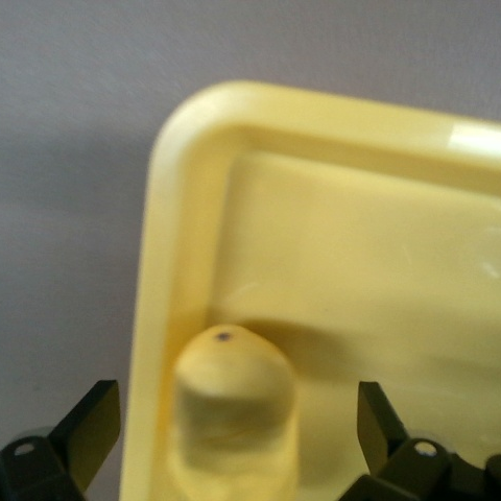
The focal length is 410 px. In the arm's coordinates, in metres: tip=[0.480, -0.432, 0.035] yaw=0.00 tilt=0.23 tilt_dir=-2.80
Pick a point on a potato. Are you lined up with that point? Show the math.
Potato: at (236, 412)
Where the gripper would land: (239, 407)
Offset right in the image ≈ 0.000 m
Offset up in the image ≈ 0.001 m
Image right, in the arm's axes = (cos(yaw), sin(yaw)) = (cos(0.00), sin(0.00)) = (1.000, 0.000)
Image up, in the arm's axes = (-sin(yaw), cos(yaw)) = (0.000, 1.000)
Move = offset right × image right + offset up × image up = 0.000 × (1.000, 0.000) + 0.001 × (0.000, 1.000) = (0.000, 0.001) m
New position = tip + move = (0.480, -0.432) + (0.000, 0.001) = (0.480, -0.431) m
Distance to move = √(0.000² + 0.001²) = 0.001 m
Lined up (within 0.02 m)? 0.001 < 0.02, so yes
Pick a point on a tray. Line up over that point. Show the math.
Tray: at (179, 208)
Where the gripper would land: (239, 407)
Offset right in the image ≈ -0.028 m
Offset up in the image ≈ 0.080 m
Image right, in the arm's axes = (cos(yaw), sin(yaw)) = (cos(0.00), sin(0.00)) = (1.000, 0.000)
Image up, in the arm's axes = (-sin(yaw), cos(yaw)) = (0.000, 1.000)
Move = offset right × image right + offset up × image up = -0.028 × (1.000, 0.000) + 0.080 × (0.000, 1.000) = (-0.028, 0.080) m
New position = tip + move = (0.480, -0.432) + (-0.028, 0.080) = (0.452, -0.352) m
Distance to move = √((-0.028)² + 0.080²) = 0.085 m
Lined up before the move (within 0.02 m)? 0.085 ≥ 0.02, so no
